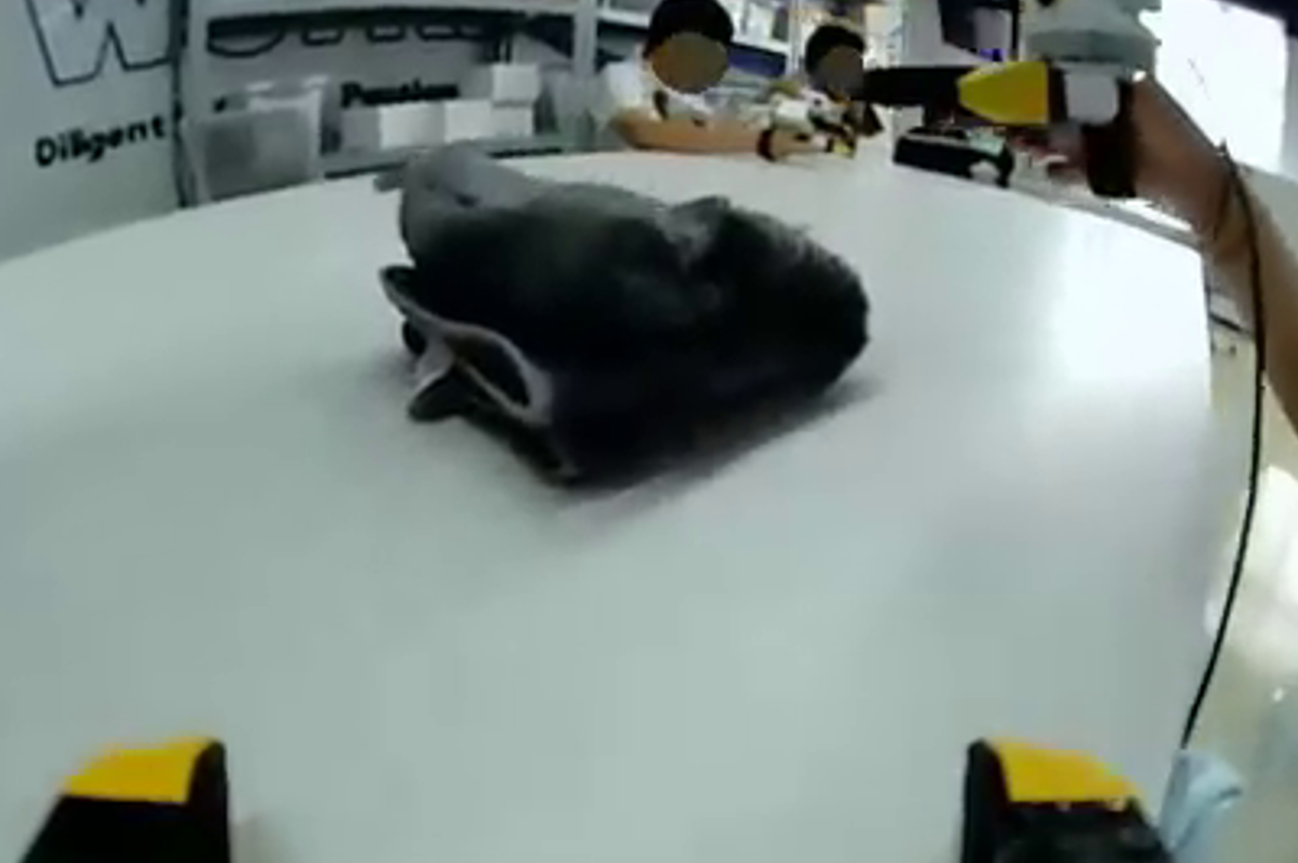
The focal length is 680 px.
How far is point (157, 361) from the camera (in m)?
0.326
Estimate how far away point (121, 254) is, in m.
0.611
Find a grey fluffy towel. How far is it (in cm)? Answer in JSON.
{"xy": [601, 322], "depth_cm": 21.8}
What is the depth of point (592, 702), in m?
0.153
